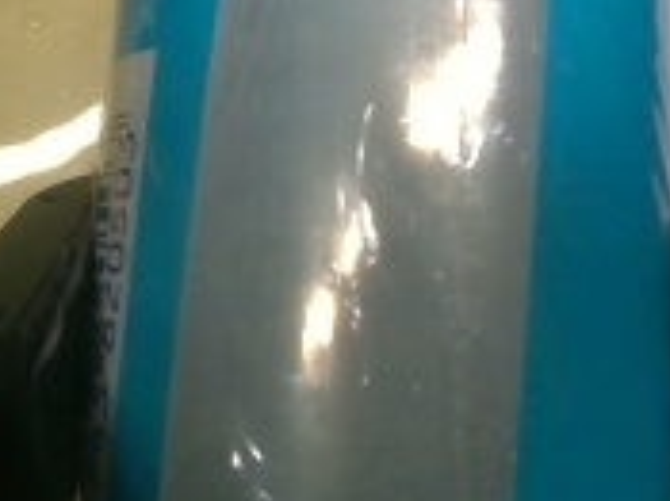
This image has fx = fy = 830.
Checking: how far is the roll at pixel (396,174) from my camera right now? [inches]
2.8in

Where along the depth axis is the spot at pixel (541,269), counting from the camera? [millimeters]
74mm

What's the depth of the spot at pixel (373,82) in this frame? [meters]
0.072m

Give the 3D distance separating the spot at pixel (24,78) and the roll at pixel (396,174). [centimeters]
28.4cm

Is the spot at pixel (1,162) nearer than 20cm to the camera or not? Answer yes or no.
no

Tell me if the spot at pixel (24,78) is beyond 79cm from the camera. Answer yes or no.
no

